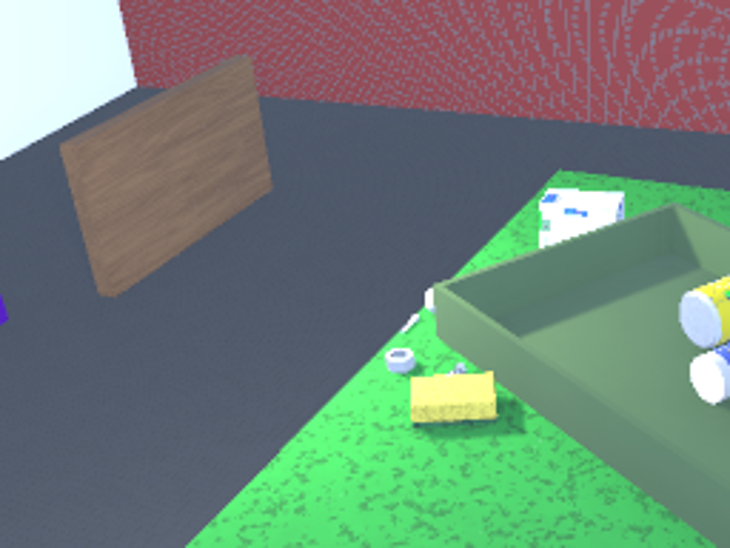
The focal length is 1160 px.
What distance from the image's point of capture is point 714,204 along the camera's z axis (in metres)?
1.778

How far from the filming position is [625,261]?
159.9 cm

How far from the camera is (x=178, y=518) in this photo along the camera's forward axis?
231.3cm

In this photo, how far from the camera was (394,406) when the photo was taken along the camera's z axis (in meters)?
1.360

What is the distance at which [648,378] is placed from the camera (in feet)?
4.432

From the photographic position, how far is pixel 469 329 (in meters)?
1.409

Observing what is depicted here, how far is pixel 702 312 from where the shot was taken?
137.2 cm

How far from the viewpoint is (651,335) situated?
1439mm

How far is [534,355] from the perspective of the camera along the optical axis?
1287mm
